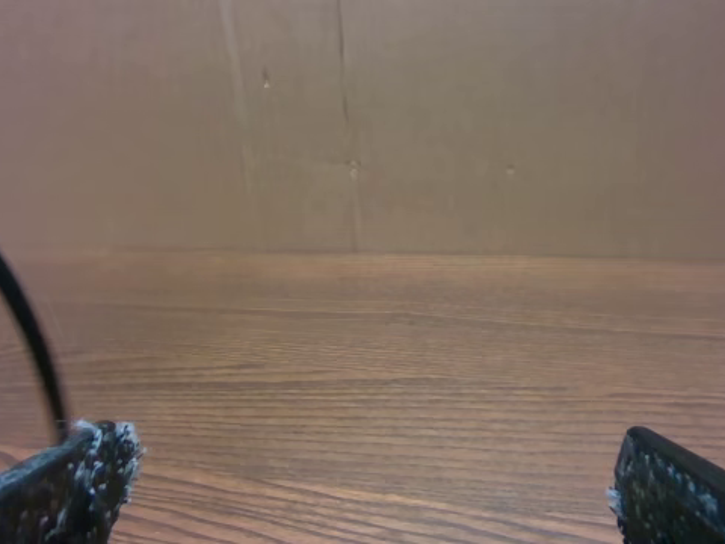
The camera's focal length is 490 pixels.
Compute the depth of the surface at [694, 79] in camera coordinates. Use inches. About 19.4 in.
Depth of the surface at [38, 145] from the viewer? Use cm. Close to 71.6 cm.
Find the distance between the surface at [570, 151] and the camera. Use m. Approximately 0.549 m.
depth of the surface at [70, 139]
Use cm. Close to 70.0 cm.
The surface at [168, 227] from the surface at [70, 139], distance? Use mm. Roughly 179 mm in a straight line.
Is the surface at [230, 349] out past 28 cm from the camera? Yes.
